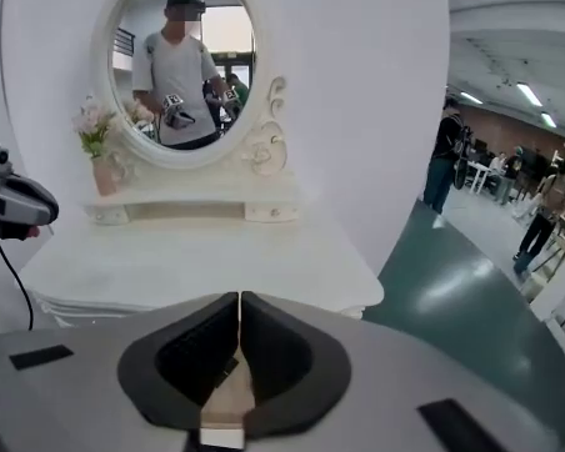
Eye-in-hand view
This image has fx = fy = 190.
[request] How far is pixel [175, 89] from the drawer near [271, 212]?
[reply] about 18.8 inches
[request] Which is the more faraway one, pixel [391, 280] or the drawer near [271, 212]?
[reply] pixel [391, 280]
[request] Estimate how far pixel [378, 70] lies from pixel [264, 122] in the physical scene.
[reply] about 16.7 inches
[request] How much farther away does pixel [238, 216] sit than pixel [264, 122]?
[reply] about 3.3 inches
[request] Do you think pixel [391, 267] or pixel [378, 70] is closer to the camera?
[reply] pixel [378, 70]
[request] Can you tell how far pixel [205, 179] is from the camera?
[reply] about 22.1 inches
